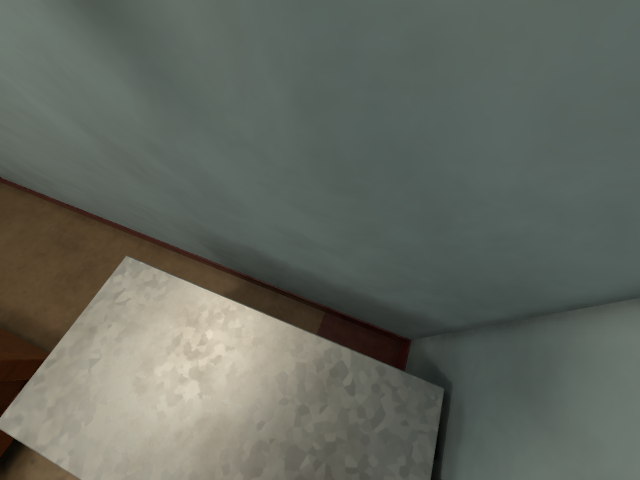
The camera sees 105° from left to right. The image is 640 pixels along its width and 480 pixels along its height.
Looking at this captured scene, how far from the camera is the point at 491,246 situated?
0.299m

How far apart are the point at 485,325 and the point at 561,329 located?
0.618 feet

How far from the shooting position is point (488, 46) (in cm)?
14.3

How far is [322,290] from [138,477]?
1.923ft

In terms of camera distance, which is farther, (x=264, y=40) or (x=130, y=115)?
(x=130, y=115)

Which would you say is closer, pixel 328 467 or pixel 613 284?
pixel 613 284

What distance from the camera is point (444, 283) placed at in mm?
436

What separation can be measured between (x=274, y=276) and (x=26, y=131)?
2.414ft

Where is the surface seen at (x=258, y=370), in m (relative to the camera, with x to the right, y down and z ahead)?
(-0.139, 0.295, 0.552)

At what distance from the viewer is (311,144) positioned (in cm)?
26.4

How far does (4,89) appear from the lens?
423 millimetres

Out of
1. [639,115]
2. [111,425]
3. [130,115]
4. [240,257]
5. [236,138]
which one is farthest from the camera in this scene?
[240,257]

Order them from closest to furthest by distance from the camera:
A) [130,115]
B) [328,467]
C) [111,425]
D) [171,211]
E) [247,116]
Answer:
[247,116] < [130,115] < [328,467] < [111,425] < [171,211]

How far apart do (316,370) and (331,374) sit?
35 millimetres

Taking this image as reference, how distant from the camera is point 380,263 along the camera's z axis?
0.464 m

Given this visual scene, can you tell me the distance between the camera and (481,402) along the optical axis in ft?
1.558

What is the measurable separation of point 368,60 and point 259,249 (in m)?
0.577

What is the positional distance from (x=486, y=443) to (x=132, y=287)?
84.0 cm

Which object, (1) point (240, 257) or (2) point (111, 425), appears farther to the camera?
(1) point (240, 257)

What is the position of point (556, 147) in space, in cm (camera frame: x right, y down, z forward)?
(17.0, -6.7, 17.6)

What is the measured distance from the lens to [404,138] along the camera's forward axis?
0.707ft

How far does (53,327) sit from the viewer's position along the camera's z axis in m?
1.154

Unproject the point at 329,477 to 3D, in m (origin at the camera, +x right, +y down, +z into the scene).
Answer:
(0.018, 0.458, 0.472)
